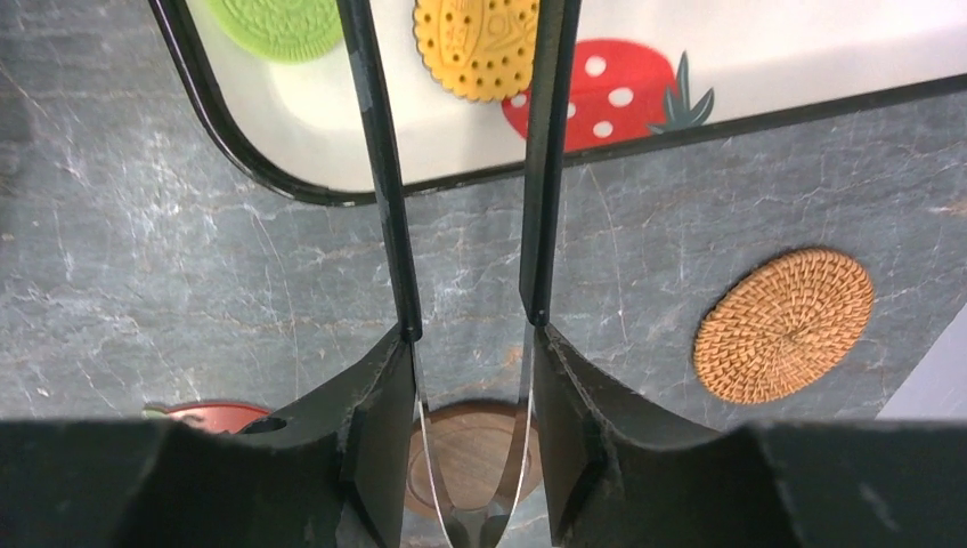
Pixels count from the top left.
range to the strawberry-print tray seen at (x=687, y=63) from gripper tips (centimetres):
12.9
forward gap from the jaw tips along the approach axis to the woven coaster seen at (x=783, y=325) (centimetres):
6.0
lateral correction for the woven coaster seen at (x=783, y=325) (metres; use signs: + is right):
0.160
